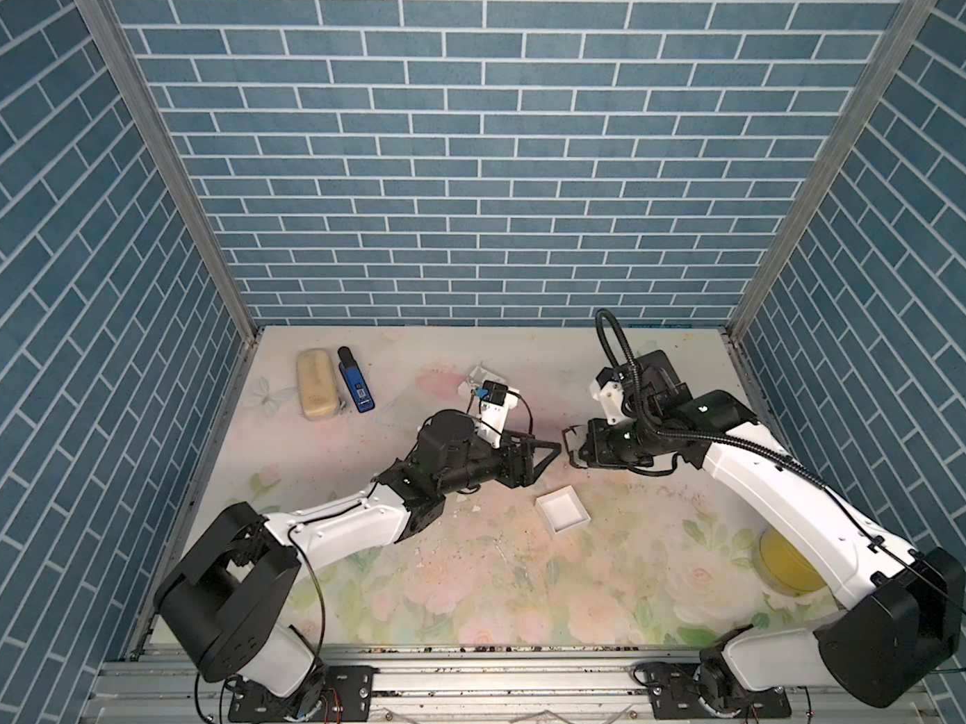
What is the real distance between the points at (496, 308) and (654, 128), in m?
0.50
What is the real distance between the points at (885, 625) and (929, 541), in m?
0.49
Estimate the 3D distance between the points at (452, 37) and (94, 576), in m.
0.97
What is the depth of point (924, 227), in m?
0.76
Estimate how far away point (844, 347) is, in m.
0.92
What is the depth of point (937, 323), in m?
0.74
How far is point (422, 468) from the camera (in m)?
0.66
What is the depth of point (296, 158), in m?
0.94
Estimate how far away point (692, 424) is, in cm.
55.1
